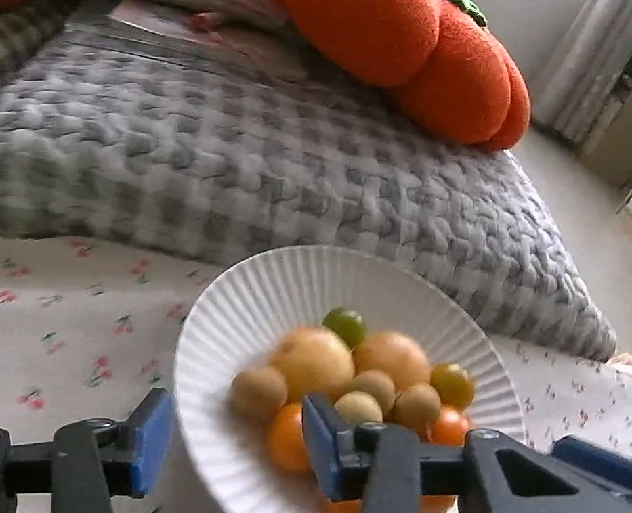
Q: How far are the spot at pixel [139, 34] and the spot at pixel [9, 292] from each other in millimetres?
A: 251
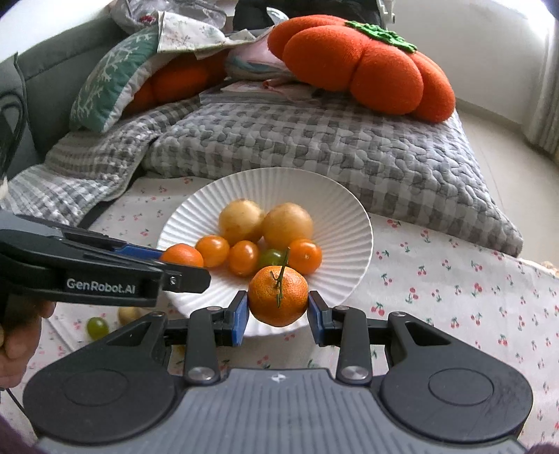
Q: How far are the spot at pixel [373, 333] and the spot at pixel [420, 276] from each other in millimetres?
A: 192
